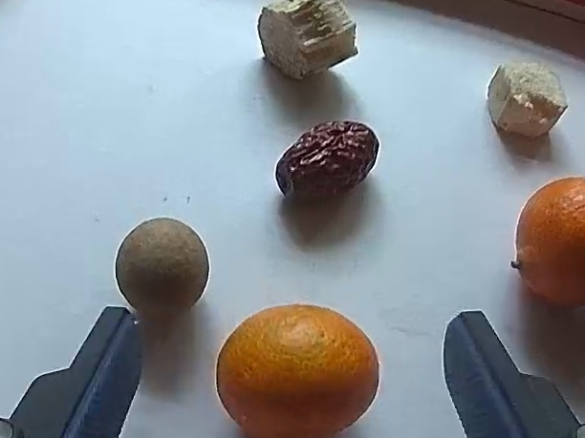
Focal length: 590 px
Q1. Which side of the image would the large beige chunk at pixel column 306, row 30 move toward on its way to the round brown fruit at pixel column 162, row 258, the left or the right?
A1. left

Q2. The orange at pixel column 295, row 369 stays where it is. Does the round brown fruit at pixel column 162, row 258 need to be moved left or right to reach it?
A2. right

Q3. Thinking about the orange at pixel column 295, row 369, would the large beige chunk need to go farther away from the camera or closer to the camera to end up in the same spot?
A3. closer

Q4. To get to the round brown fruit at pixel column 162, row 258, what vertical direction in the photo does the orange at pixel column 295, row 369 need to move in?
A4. up

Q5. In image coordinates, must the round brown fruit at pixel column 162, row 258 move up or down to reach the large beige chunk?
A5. up

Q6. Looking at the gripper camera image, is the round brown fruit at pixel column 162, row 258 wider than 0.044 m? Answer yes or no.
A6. no

